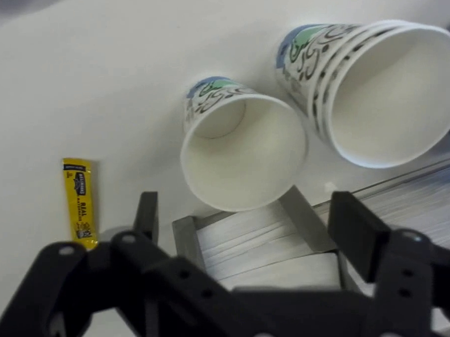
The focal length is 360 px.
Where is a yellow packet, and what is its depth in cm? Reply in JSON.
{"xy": [79, 199], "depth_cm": 36.2}
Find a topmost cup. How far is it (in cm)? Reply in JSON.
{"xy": [402, 97], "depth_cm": 24.7}
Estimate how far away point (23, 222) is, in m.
0.374
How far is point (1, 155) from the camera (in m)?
0.339
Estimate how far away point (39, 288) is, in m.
0.094
